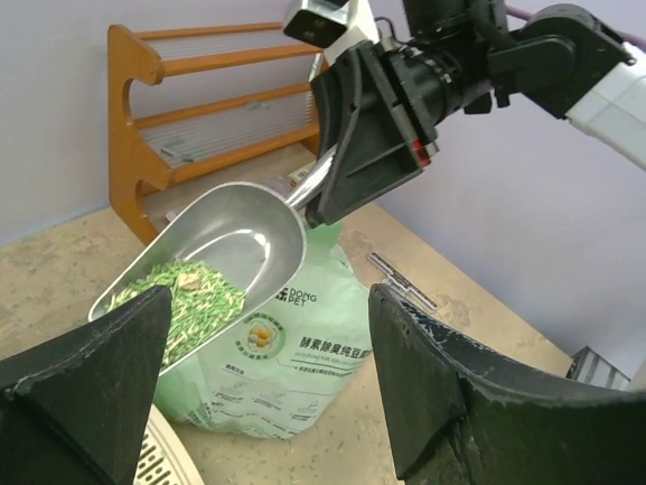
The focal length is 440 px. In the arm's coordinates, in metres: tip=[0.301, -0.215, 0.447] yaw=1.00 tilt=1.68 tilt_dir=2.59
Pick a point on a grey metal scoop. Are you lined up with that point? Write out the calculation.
Grey metal scoop: at (239, 227)
Going straight down, the gripper lands: below the image
Offset right in the image ≈ -0.006 m
Offset up in the image ≈ 0.128 m
Image right, in the arm's axes = (cos(yaw), sin(yaw)) = (cos(1.00), sin(1.00)) = (0.540, 0.841)
Image up, in the arm's axes = (-sin(yaw), cos(yaw)) = (-0.841, 0.540)
Move = offset right × image right + offset up × image up = -0.006 × (0.540, 0.841) + 0.128 × (-0.841, 0.540) = (-0.111, 0.064) m
Goal = tip + move = (0.301, -0.215) + (-0.111, 0.064) = (0.190, -0.151) m
Distance to move = √((-0.111)² + 0.064²) = 0.128 m
Lined up (within 0.02 m)? 0.128 ≥ 0.02, so no
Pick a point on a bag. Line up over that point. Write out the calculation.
Bag: at (267, 379)
Going straight down, the gripper lands: below the image
Offset right in the image ≈ 0.050 m
Offset up in the image ≈ 0.125 m
Image right, in the arm's axes = (cos(yaw), sin(yaw)) = (cos(1.00), sin(1.00)) = (0.540, 0.841)
Image up, in the arm's axes = (-sin(yaw), cos(yaw)) = (-0.841, 0.540)
Move = offset right × image right + offset up × image up = 0.050 × (0.540, 0.841) + 0.125 × (-0.841, 0.540) = (-0.078, 0.110) m
Goal = tip + move = (0.301, -0.215) + (-0.078, 0.110) = (0.223, -0.105) m
Distance to move = √((-0.078)² + 0.110²) = 0.135 m
Lined up already (within 0.02 m)? 0.135 ≥ 0.02, so no
